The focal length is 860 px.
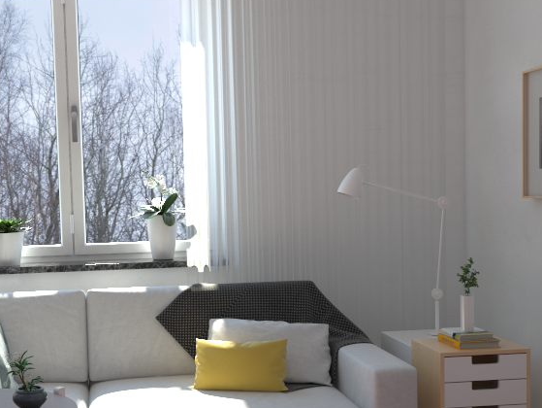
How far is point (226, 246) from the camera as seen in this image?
4.11 metres

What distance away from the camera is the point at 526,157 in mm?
3724

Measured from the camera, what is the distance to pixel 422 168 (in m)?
4.29

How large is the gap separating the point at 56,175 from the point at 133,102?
535 millimetres

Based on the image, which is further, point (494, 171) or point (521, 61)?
point (494, 171)

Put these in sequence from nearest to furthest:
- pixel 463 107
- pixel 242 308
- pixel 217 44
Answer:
1. pixel 242 308
2. pixel 217 44
3. pixel 463 107

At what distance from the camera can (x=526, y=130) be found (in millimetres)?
3715

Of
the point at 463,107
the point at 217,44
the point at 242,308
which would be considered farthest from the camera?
the point at 463,107

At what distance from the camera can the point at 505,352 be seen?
328cm

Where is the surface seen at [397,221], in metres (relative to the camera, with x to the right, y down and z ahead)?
(0.61, 0.09, 4.28)

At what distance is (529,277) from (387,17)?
1394mm

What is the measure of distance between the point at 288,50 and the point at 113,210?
1.17 metres

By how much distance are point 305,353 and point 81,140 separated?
160 centimetres

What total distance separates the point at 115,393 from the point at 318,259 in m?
1.28

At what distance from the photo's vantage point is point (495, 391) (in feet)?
10.8

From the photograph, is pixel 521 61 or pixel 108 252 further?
pixel 108 252

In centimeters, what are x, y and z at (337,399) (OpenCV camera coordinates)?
(26, 75, 332)

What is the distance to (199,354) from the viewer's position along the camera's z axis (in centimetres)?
347

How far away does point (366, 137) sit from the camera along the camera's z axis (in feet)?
13.9

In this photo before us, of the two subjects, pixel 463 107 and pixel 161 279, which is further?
pixel 463 107

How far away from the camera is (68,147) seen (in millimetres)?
4251

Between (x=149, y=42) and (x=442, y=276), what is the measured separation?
1.87 m

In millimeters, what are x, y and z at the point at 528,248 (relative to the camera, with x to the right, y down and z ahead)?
(1095, 193, 3800)
